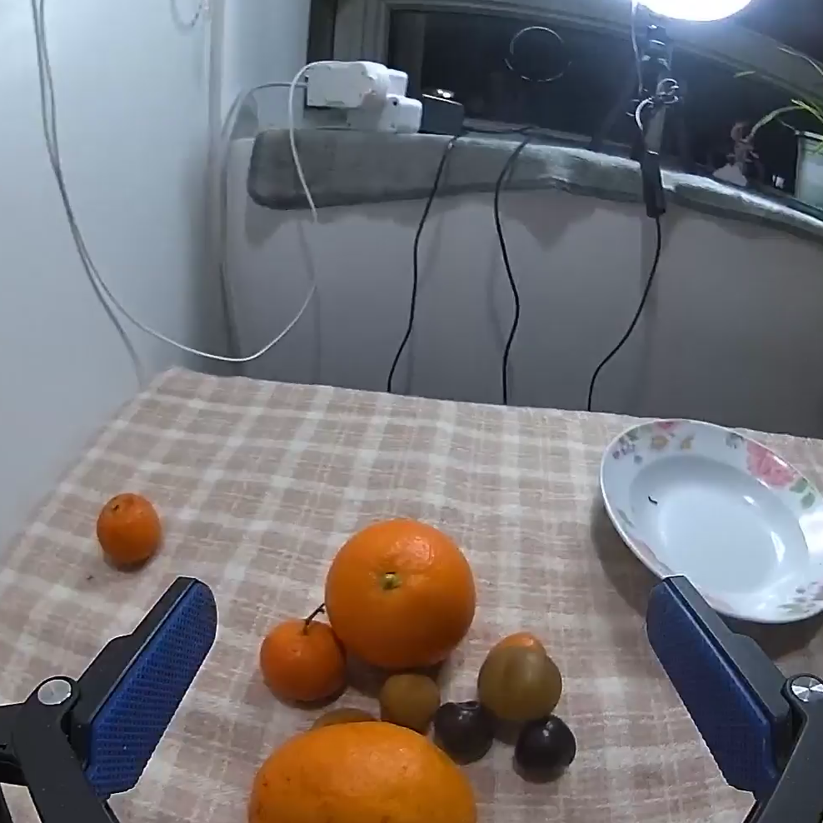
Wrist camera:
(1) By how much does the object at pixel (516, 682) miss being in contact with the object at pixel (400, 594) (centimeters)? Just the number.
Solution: 1.3
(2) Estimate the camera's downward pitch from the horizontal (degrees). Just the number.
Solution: 33
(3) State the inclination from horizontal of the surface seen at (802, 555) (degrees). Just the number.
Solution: 31
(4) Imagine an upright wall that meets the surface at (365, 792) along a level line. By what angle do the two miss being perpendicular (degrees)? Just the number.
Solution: 6
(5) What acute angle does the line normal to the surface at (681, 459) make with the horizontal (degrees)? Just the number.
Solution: 57
